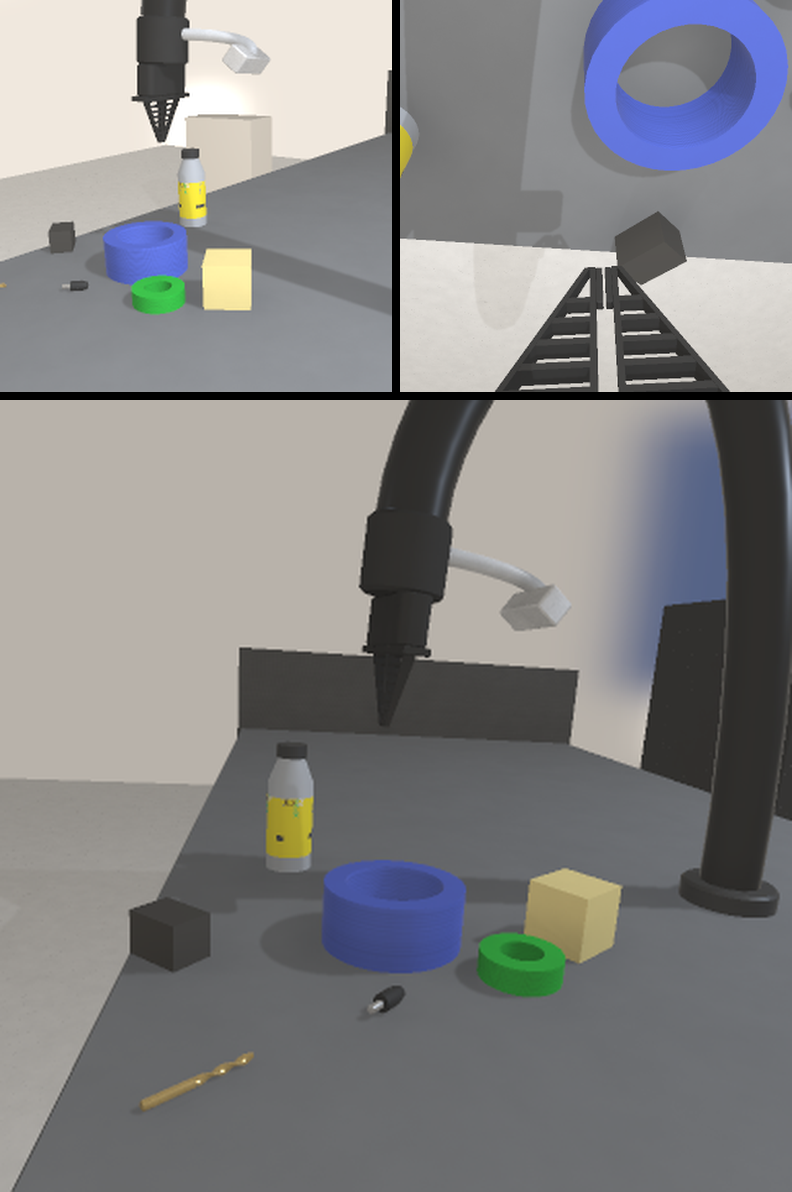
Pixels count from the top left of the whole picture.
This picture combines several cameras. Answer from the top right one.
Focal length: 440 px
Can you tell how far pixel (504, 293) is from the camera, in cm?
About 183.3cm.
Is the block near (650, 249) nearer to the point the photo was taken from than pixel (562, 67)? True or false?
False.
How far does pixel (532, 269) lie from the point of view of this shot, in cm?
About 173.2cm.
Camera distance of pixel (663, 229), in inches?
About 13.7in.
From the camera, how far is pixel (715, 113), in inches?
About 10.5in.
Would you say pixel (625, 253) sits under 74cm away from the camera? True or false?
True.
